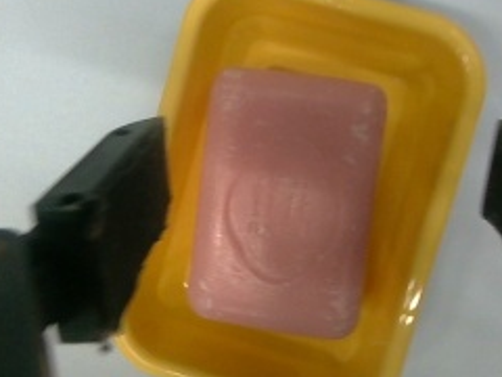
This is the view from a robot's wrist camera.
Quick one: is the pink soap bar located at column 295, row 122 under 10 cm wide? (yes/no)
yes
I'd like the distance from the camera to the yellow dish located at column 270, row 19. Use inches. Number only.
5.9
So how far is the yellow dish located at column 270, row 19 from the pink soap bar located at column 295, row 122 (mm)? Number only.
41
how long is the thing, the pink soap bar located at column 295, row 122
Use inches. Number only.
2.9
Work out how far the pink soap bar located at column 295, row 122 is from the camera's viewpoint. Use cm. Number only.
12.9
